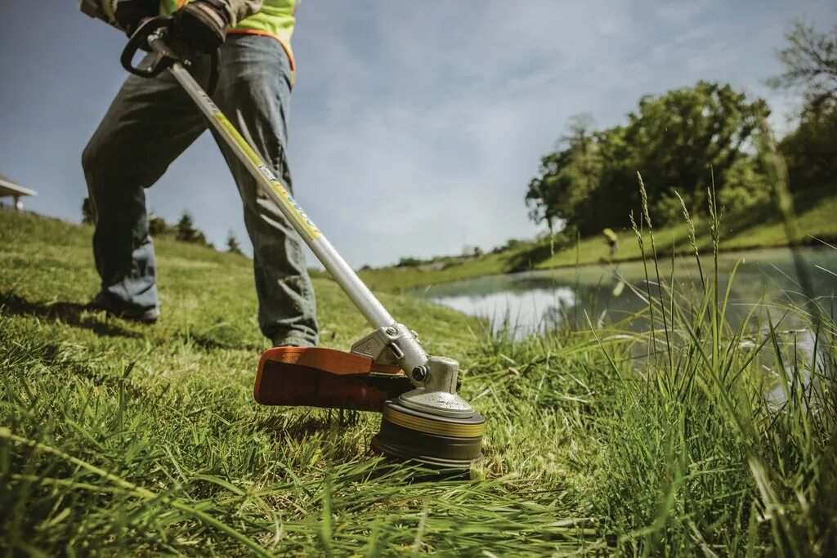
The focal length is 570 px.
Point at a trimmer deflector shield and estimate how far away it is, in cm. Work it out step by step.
Pixel: (324, 379)
Edges: (256, 374), (412, 386)
Apparent size = sqrt((412 - 256)^2 + (386 - 374)^2) = 156 px
Physical size: about 21.9 cm
Distance = focal length * physical size / apparent size = 570 * 21.9 / 156 = 80.0 cm
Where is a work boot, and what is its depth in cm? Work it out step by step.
Pixel: (123, 310)
Edges: (87, 303), (159, 318)
Apparent size = sqrt((159 - 87)^2 + (318 - 303)^2) = 74 px
Physical size: about 18.6 cm
Distance = focal length * physical size / apparent size = 570 * 18.6 / 74 = 143.3 cm
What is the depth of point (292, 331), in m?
1.25
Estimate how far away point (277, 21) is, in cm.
134.0
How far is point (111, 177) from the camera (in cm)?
132.9
